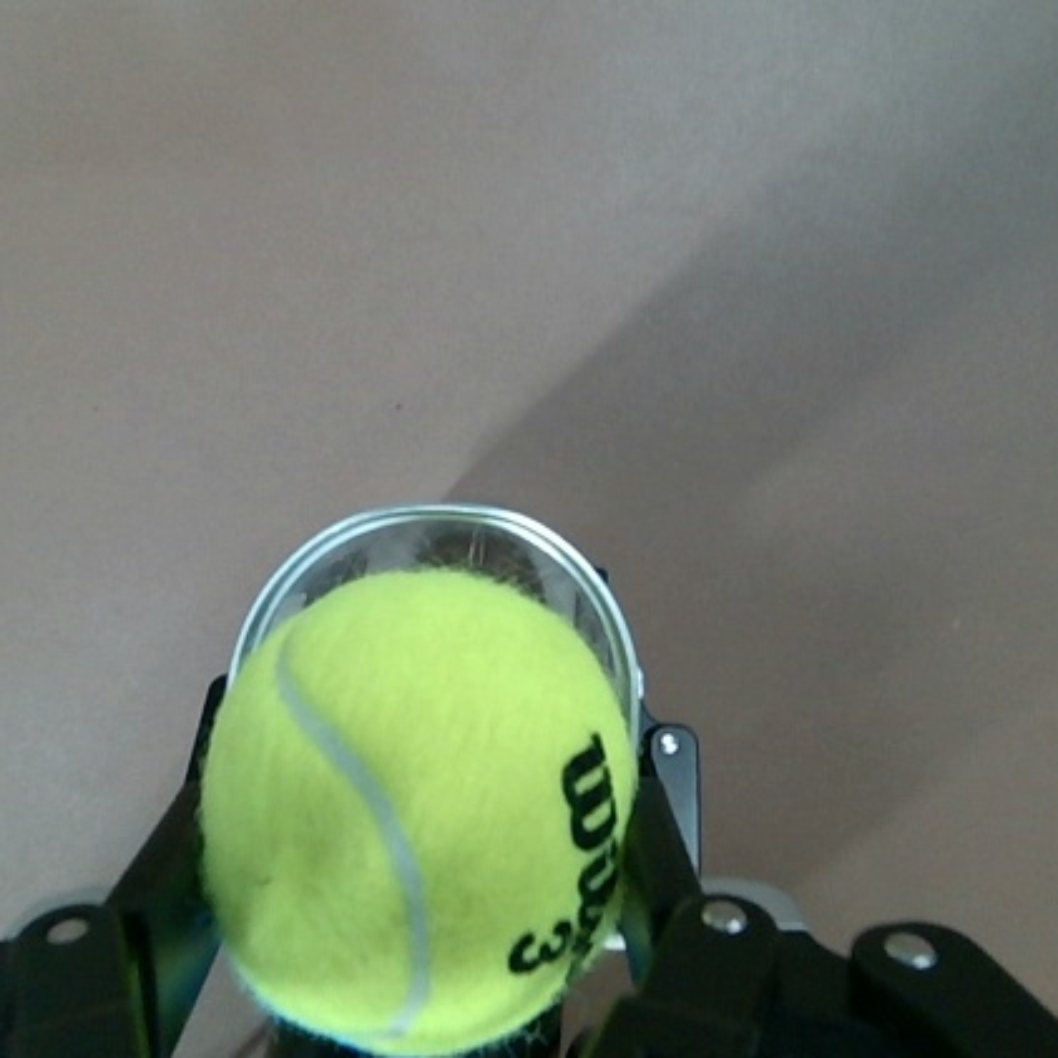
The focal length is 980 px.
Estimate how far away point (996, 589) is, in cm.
37.4
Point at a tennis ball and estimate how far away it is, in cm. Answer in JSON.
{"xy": [420, 782], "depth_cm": 11.7}
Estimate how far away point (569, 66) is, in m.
0.364
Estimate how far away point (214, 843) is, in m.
0.130
